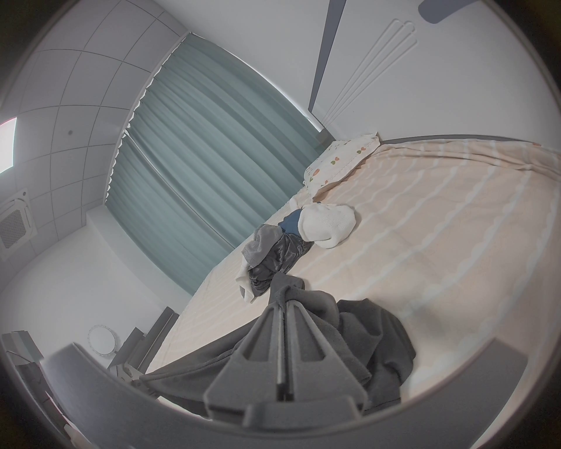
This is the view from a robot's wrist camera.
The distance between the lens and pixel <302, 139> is 1.43m.
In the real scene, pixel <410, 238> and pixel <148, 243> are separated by 3.21m, point to point.
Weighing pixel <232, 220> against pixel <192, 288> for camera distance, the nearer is pixel <232, 220>.
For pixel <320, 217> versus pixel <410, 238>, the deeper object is pixel <320, 217>.
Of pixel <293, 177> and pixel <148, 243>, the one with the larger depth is pixel <148, 243>.
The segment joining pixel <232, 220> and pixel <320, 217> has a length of 1.64m.
